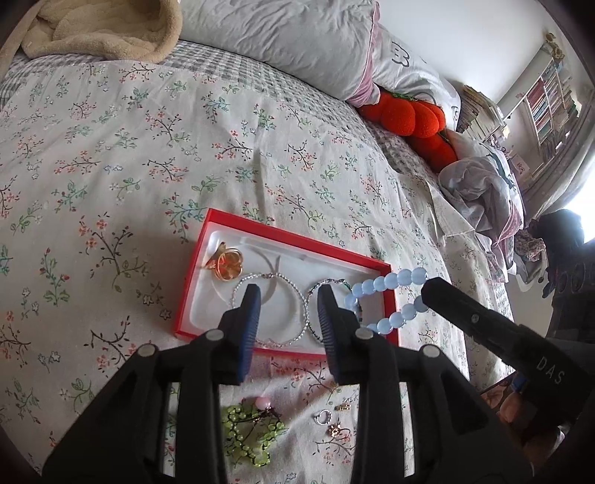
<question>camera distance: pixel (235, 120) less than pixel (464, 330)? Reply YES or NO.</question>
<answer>NO</answer>
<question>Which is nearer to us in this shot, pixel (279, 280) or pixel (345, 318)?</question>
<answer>pixel (345, 318)</answer>
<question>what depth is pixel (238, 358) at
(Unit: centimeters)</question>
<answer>6.8</answer>
